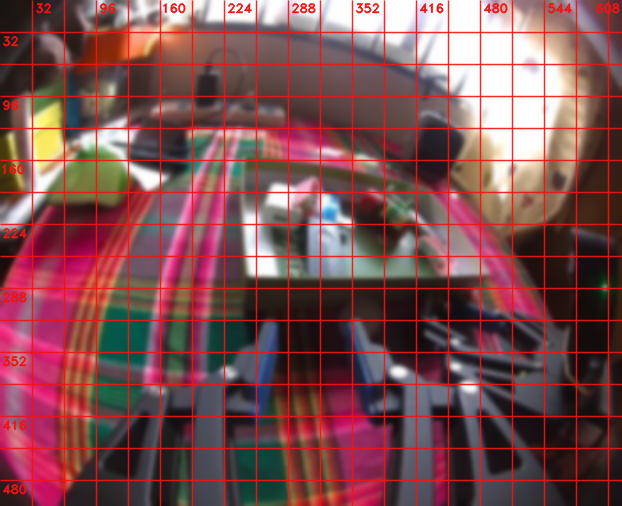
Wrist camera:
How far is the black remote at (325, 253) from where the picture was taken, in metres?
0.164

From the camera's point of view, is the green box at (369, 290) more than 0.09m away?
yep

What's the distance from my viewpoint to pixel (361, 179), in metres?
0.256

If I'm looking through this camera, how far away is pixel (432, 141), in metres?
0.373

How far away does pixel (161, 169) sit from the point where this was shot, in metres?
0.208

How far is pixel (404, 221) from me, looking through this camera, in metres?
0.217

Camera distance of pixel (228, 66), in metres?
0.390

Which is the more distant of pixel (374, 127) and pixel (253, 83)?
pixel (374, 127)

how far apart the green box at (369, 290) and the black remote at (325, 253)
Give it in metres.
0.039

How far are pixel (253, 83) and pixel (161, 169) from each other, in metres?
0.391

